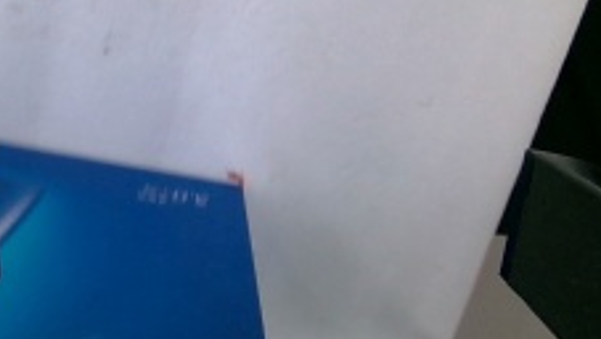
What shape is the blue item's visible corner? It is a sharp, nearly square corner.
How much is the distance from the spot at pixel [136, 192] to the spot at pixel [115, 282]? 0.078 metres
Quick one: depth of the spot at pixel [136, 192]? 0.261 metres
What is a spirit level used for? It is used to check whether a surface is level or upright.
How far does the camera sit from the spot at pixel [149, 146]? 0.287 metres
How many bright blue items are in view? There is one bright blue item in view.
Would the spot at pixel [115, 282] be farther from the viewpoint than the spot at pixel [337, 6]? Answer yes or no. no
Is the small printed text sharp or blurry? Blurry
